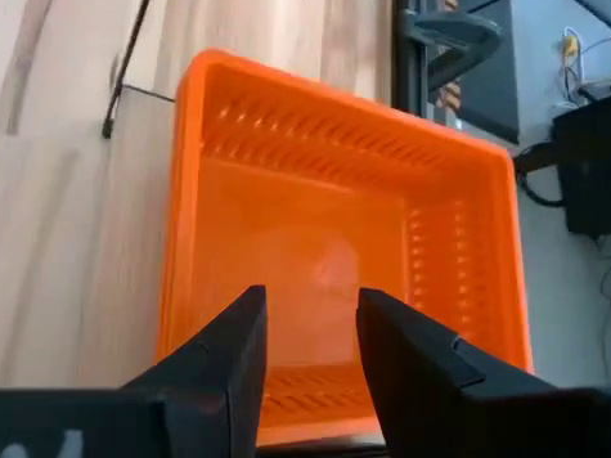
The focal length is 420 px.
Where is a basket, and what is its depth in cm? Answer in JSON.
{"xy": [338, 196], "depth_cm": 22.1}
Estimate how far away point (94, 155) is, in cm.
22.2
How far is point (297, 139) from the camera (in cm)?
17.6
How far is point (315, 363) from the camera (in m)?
0.202
